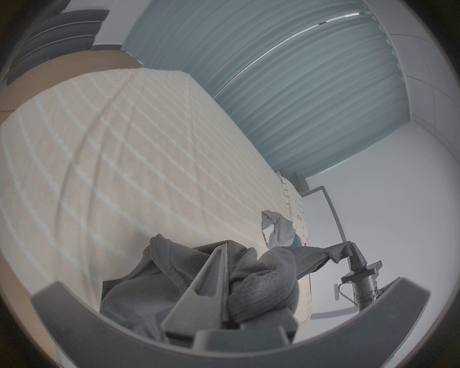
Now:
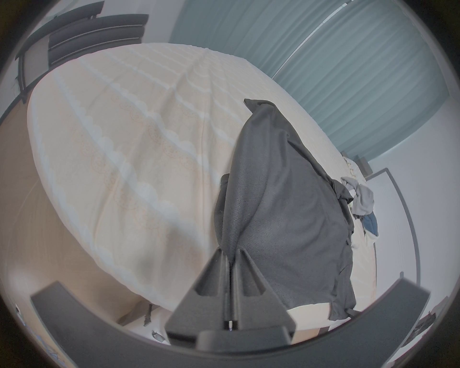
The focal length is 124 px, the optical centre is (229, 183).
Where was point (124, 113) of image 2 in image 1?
out of view
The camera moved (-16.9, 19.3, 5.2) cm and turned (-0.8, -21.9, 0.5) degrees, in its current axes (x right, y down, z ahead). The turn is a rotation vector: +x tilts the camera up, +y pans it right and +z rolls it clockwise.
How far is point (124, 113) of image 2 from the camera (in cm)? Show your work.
Same point in image 1: out of view, so can't triangulate
Estimated depth ≈ 12.2 cm
